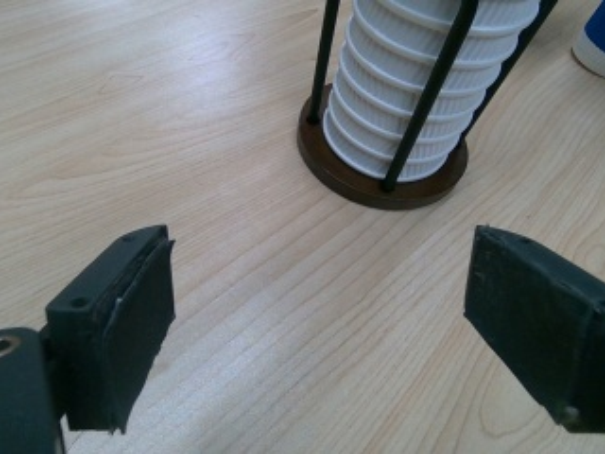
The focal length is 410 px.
Let me know the depth of the point at column 207, row 341. Tell me briefly.
The point at column 207, row 341 sits about 17.7 centimeters away.
From the camera's point of view, which is nearer: the point at column 271, row 120 or the point at column 154, row 161? Tell me briefly.
The point at column 154, row 161 sits closer.
Of the point at column 239, row 157 and the point at column 547, row 163, which sits deeper in the scene? Tell me briefly.
The farther one is the point at column 547, row 163.
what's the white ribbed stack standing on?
a round dark brown base
closest to cam between the holder at column 382, row 178 and the point at column 581, row 180? Tell me briefly.
That would be the holder at column 382, row 178.
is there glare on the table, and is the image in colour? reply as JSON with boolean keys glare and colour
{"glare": true, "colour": true}
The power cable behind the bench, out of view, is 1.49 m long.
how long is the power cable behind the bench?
The power cable is 1.49 m long.
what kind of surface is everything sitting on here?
It's a light tabletop with a wood-grain finish.
